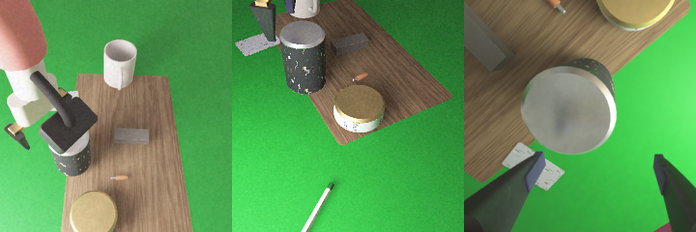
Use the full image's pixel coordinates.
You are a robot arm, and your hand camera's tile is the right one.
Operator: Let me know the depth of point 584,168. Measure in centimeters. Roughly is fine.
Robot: 29cm
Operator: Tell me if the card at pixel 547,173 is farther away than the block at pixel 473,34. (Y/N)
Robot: Y
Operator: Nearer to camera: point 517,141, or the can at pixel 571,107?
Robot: the can at pixel 571,107
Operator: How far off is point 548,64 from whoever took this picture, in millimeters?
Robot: 236mm
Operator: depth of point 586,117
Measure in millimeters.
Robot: 134mm
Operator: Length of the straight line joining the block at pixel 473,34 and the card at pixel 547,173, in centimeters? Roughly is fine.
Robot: 21cm
